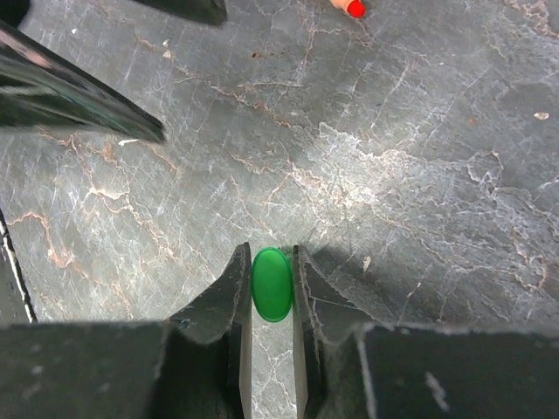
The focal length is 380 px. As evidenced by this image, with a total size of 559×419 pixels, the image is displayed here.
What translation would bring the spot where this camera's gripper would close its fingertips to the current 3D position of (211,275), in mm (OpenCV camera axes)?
(-32, 15, 37)

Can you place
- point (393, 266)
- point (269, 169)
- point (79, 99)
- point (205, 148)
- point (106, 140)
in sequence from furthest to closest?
point (106, 140) > point (205, 148) > point (269, 169) > point (393, 266) > point (79, 99)

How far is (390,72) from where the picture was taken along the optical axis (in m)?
0.144

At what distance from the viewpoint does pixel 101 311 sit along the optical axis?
23.2 cm

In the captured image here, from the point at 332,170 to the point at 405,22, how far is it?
6.2 cm

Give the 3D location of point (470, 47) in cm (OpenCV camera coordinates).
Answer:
(6.6, -5.6, 13.0)

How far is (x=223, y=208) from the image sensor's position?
7.27 inches

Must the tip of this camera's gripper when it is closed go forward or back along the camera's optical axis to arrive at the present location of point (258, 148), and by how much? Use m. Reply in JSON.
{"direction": "forward", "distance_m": 0.026}

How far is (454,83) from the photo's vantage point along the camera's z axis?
0.132m

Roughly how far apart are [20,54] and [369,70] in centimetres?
11.8

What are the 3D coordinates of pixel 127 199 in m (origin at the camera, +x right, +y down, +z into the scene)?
(-0.091, -0.006, 0.225)

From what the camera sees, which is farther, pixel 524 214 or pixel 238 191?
pixel 238 191

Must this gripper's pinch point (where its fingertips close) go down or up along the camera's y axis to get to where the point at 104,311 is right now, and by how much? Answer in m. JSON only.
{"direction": "down", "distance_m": 0.045}

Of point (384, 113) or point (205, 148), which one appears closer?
point (384, 113)

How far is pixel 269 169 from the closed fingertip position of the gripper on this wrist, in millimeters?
42

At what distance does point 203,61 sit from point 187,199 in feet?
0.241

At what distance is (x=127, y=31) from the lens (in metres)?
0.237

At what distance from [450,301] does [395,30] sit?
0.336ft

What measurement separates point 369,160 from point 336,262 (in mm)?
42

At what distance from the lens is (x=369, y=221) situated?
14.5 centimetres

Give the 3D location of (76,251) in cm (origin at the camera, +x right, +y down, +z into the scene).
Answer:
(-13.6, 2.8, 25.2)

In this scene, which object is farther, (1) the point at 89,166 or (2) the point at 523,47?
(1) the point at 89,166

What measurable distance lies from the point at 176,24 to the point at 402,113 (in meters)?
0.143

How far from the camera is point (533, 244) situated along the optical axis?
11.7 cm

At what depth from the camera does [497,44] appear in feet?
0.411

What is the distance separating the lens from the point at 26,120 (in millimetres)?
140

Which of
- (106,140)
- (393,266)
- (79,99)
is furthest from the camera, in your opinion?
(106,140)
